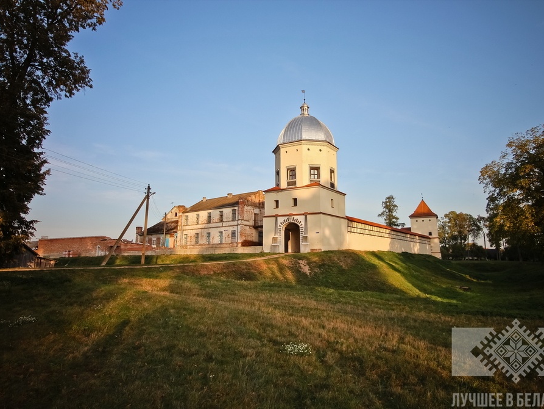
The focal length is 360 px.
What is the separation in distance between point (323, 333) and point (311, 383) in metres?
2.90

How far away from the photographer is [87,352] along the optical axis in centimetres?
733

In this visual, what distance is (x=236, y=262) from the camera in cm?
2658

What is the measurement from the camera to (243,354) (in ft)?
25.2

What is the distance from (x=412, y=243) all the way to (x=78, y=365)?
52.0 metres

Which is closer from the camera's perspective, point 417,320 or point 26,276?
point 417,320

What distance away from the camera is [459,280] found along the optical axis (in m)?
35.4

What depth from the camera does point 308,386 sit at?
6370 millimetres

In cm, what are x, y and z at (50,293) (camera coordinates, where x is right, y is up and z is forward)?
(-742, -298, 1230)

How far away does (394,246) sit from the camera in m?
47.5

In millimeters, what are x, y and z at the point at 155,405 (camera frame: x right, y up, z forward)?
(-1769, -3042, 5515)

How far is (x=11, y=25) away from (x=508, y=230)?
29558 mm

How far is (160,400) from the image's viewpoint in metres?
5.65

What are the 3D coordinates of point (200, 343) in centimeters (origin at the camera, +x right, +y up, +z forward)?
(-159, -307, 805)

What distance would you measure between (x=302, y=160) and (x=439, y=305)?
23.4m

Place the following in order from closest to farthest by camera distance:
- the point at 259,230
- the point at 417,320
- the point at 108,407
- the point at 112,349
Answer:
1. the point at 108,407
2. the point at 112,349
3. the point at 417,320
4. the point at 259,230

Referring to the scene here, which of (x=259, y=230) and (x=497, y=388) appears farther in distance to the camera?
(x=259, y=230)

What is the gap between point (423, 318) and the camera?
1197 cm

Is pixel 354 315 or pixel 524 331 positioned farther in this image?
pixel 354 315

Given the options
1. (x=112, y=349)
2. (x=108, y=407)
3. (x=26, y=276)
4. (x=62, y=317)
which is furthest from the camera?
(x=26, y=276)

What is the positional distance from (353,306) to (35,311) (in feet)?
35.3

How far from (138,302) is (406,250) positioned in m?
45.9

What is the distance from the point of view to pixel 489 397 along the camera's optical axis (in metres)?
5.86
